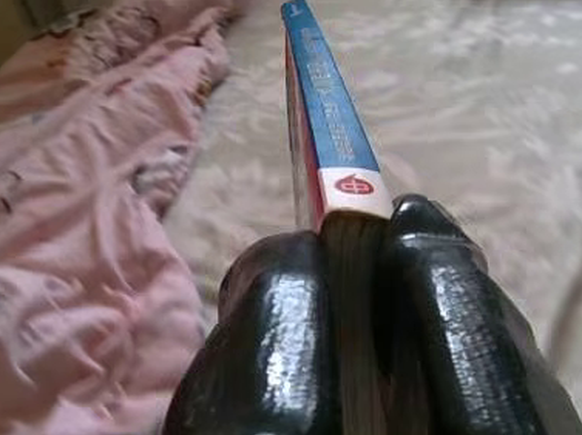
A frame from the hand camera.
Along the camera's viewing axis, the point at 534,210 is 51.2 cm out.
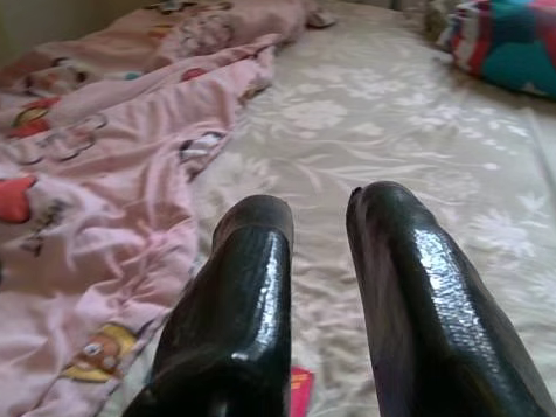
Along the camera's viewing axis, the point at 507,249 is 59.8 cm out.
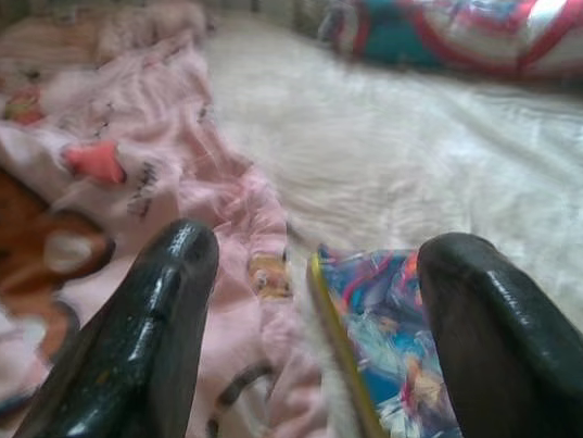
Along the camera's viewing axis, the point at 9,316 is 32.7 cm out.
